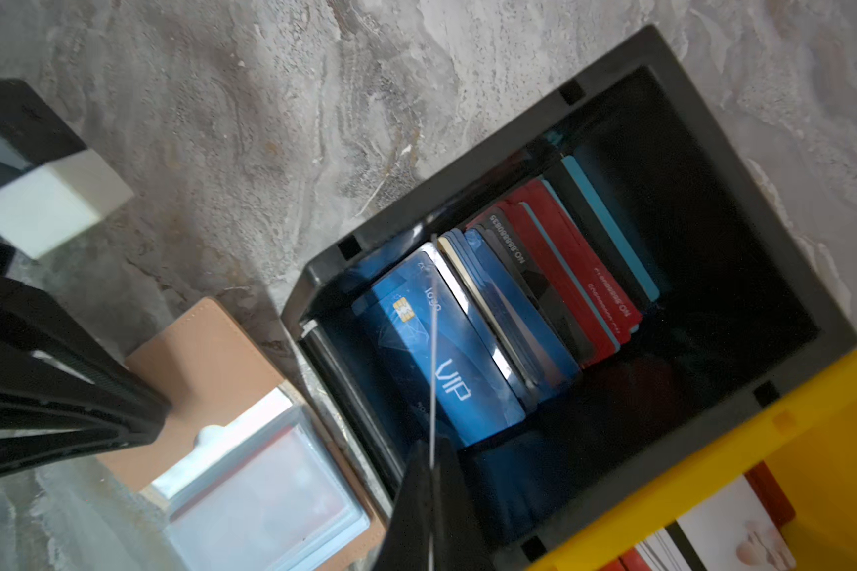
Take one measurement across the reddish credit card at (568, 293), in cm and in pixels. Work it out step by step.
Actual size ≈ 8.4 cm
Edge pixels: (521, 203), (603, 358)
Apparent size = √((603 - 521)² + (358 - 203)²) = 175 px
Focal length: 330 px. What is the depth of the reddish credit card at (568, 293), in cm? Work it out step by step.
Depth = focal length × actual size / apparent size = 330 × 8.4 / 175 = 15.8 cm
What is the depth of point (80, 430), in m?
0.155
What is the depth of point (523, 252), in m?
0.166
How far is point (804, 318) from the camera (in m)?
0.109
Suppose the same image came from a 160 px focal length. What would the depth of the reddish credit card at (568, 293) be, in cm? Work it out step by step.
Depth = focal length × actual size / apparent size = 160 × 8.4 / 175 = 7.7 cm
